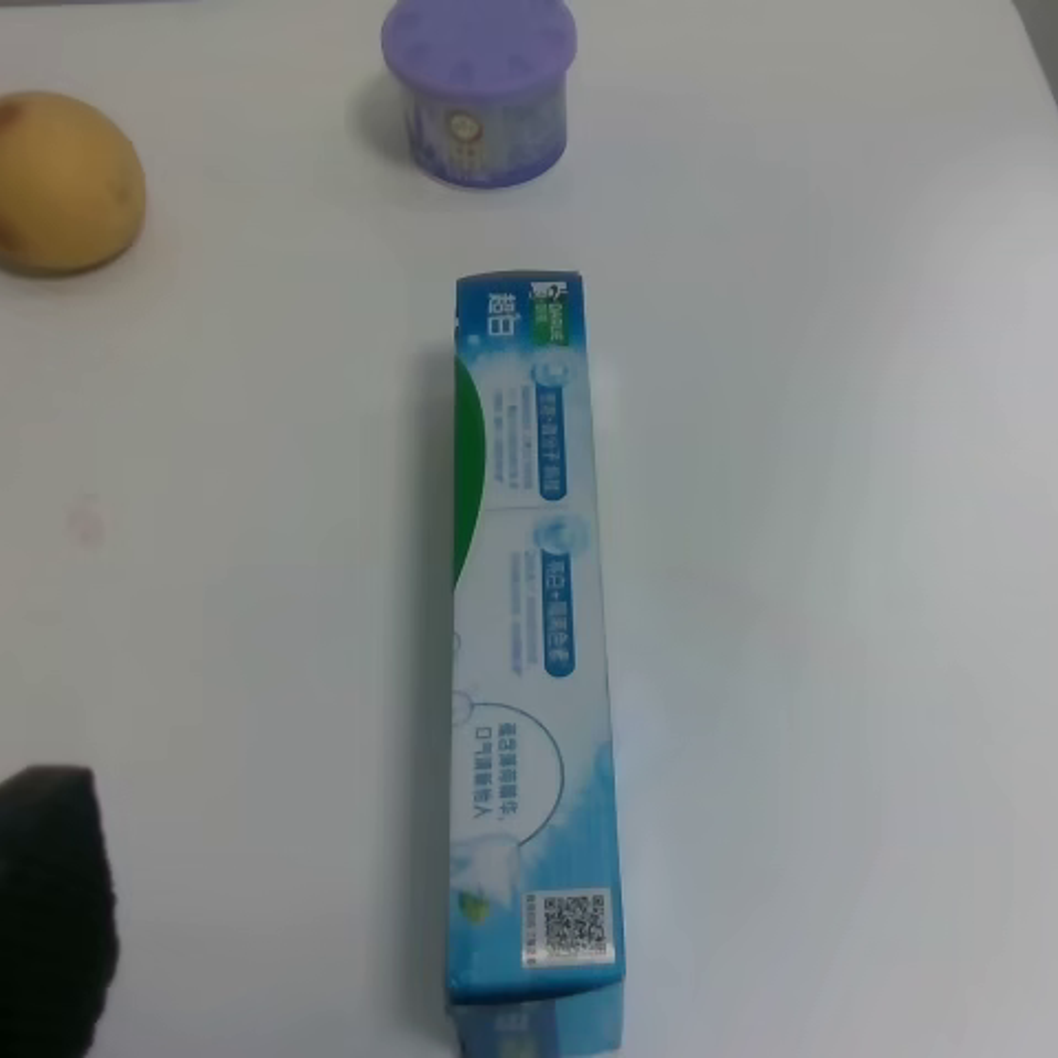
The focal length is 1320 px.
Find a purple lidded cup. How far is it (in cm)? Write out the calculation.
Position in the image: (483, 91)
Endpoints: (408, 94), (565, 94)
Span in pixels = 565 - 408 = 157 px
Actual span ≈ 5.9 cm
Depth = focal length * actual span / span in pixels = 1320 * 5.9 / 157 = 49.6 cm
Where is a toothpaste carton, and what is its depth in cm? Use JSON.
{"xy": [527, 664], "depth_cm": 33.9}
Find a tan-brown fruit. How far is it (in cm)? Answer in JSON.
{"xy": [42, 181], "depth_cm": 46.1}
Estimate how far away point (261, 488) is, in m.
0.440
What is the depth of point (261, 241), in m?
0.515
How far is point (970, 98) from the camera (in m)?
0.580
